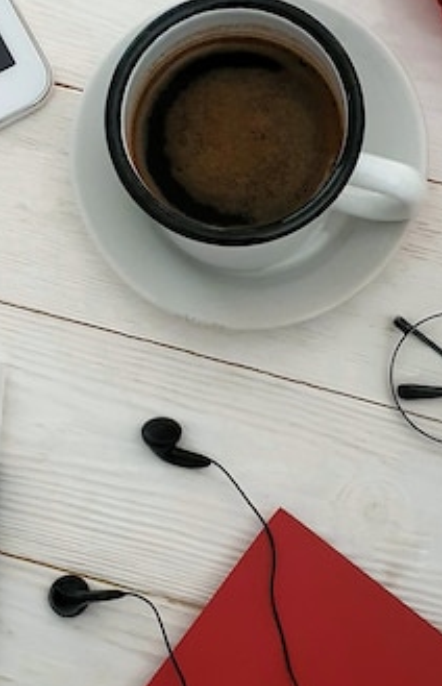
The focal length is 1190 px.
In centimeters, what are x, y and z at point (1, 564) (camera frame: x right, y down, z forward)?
(-13, 13, 70)

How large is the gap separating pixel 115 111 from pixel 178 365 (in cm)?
17

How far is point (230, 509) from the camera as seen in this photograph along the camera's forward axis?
69 cm

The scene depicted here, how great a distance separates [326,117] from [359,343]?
140mm

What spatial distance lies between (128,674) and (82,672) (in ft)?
0.09

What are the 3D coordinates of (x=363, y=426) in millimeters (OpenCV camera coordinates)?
(82, 48, 694)

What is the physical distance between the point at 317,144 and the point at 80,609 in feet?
0.96

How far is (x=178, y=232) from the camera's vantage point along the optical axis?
575mm

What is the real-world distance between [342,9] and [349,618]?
354 mm

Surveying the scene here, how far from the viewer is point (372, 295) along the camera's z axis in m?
0.69

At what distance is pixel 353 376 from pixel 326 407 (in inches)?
0.9

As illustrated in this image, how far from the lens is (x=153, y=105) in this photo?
625mm

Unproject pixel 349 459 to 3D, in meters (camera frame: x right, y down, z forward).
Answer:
(0.07, 0.07, 0.69)

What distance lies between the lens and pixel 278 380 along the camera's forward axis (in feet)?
2.28

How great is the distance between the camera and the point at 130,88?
1.95ft

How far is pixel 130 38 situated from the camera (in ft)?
2.27

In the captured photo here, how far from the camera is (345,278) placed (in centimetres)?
66

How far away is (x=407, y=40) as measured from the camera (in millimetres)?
700
